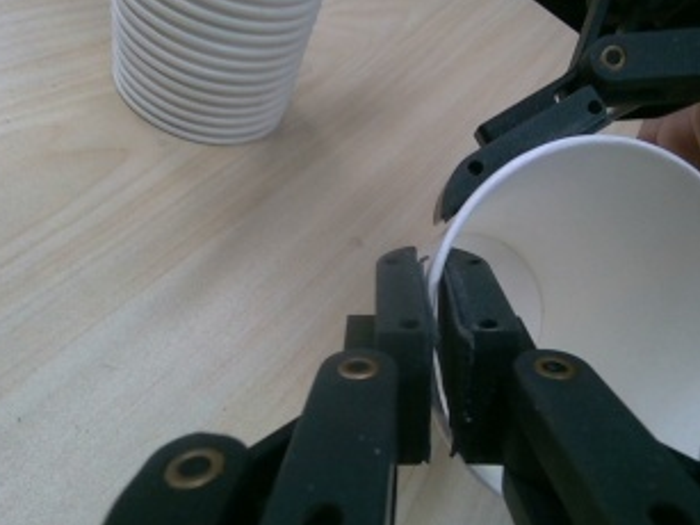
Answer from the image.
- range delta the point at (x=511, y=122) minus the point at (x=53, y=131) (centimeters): -9
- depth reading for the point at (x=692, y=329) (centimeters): 10
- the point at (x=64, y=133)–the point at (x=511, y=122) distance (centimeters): 16
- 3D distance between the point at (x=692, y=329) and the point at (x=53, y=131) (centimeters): 21
